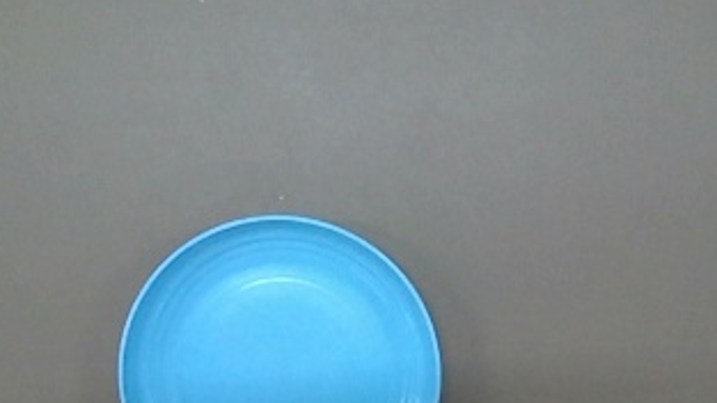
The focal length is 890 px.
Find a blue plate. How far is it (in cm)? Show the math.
Pixel: (282, 365)
Opposite edges: (120, 373), (438, 373)
Apparent size = 438 - 120 = 318 px
Physical size ≈ 19.6 cm
Distance from the camera = focal length · physical size / apparent size = 890 · 19.6 / 318 = 54.9 cm
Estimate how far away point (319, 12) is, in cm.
54.5
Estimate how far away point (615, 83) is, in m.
0.55
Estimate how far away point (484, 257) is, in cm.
56.0
